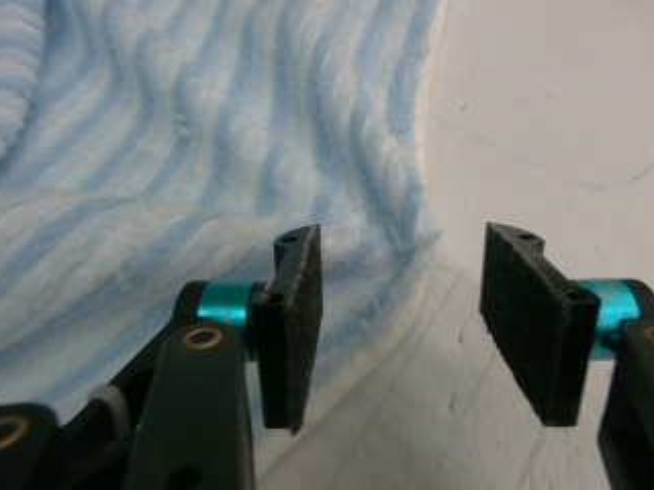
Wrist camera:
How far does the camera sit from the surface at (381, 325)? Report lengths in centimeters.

about 13 centimetres

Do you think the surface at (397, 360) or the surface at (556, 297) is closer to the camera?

the surface at (556, 297)

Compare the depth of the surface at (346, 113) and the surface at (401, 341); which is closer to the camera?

the surface at (401, 341)

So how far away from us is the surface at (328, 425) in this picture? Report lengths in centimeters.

about 11 centimetres

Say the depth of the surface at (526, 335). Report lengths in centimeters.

about 8 centimetres

